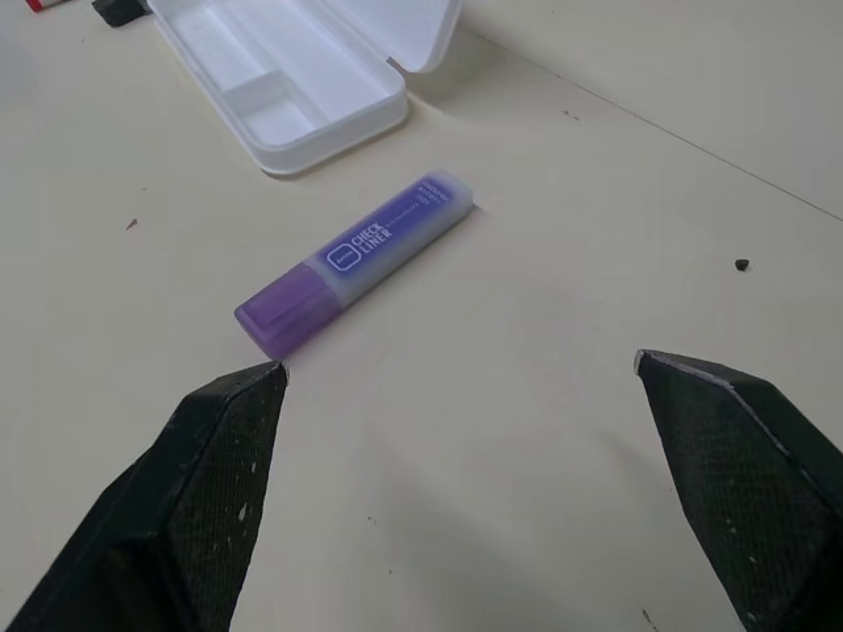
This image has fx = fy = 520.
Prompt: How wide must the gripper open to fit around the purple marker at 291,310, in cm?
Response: Around 2.5 centimeters, I'd say.

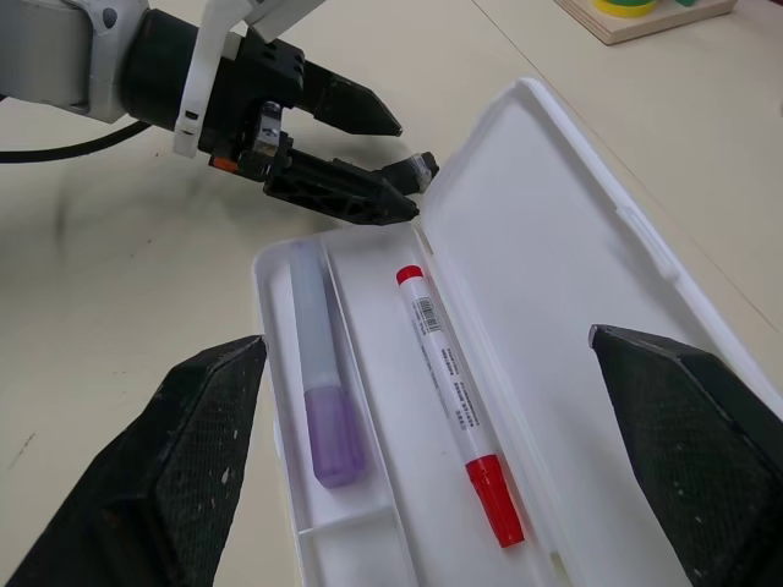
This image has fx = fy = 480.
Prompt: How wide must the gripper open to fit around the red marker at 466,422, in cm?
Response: Around 1.4 centimeters, I'd say.

